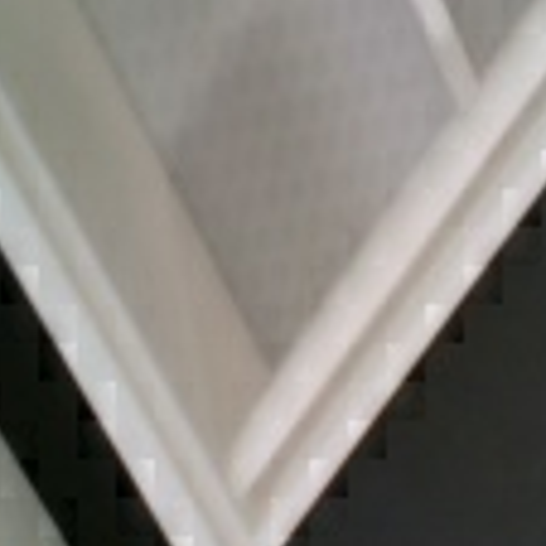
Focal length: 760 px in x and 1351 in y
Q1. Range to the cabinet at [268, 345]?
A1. 7.9 in

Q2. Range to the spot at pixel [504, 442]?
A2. 7.9 in

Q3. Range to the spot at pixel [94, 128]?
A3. 6.6 in

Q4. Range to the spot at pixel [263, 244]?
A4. 7.7 in

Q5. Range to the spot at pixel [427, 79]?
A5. 7.4 in

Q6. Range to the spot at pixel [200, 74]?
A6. 7.5 in

